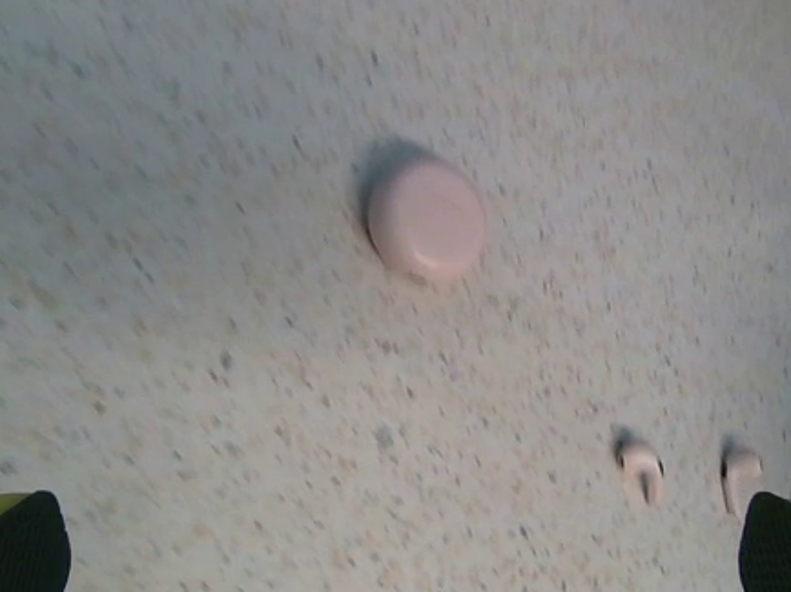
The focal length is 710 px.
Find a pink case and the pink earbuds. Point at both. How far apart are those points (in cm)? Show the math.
Pink case: at (425, 219), depth ≈ 26.4 cm
Pink earbuds: at (640, 469), depth ≈ 30.8 cm
Offset across the image ≈ 14.2 cm
Depth offset = 30.8 - 26.4 = 4.4 cm
Total distance = sqrt(offset across the image^2 + depth offset^2) = sqrt(14.2^2 + 4.4^2) = 14.9 cm
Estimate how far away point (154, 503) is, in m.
0.210
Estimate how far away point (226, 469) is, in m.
0.224
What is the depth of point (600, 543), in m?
0.297
